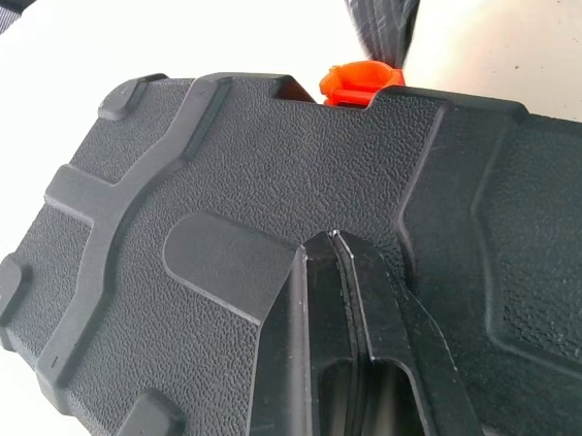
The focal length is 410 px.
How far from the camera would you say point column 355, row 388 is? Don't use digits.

sixty millimetres

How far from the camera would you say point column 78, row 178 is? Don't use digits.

one hundred seventy-three millimetres

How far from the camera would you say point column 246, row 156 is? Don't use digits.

one hundred thirty-four millimetres

